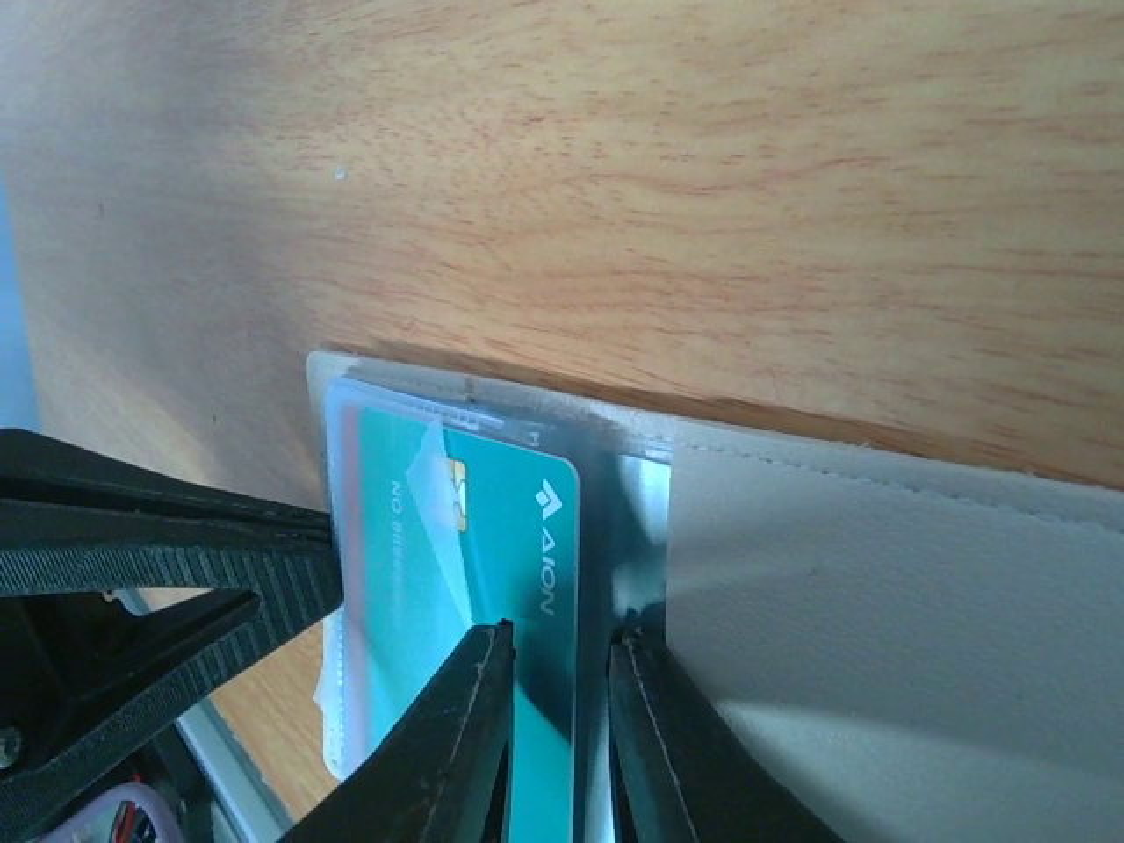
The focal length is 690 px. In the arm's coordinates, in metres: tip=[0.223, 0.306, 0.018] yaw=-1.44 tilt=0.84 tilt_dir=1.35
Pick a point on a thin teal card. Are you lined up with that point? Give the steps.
Thin teal card: pixel (469, 517)
Spot straight below the gripper: (561, 661)
Offset right in the image ≈ -0.018 m
Offset up in the image ≈ 0.017 m
Image right, in the arm's axes = (cos(yaw), sin(yaw)) = (cos(-1.44), sin(-1.44)) = (0.130, -0.991)
Image up, in the arm's axes = (-sin(yaw), cos(yaw)) = (0.991, 0.130)
Move = offset right × image right + offset up × image up = -0.018 × (0.130, -0.991) + 0.017 × (0.991, 0.130) = (0.015, 0.020) m
Goal = tip + move = (0.223, 0.306) + (0.015, 0.020) = (0.238, 0.326) m
Length of the move = √(0.015² + 0.020²) = 0.025 m
Lined up (within 0.02 m)? 0.025 ≥ 0.02, so no
